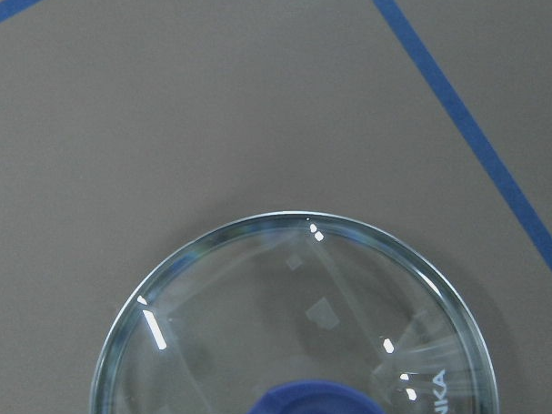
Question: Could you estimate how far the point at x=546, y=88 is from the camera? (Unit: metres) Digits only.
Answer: 0.226

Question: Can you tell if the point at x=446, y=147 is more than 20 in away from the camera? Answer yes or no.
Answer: No.

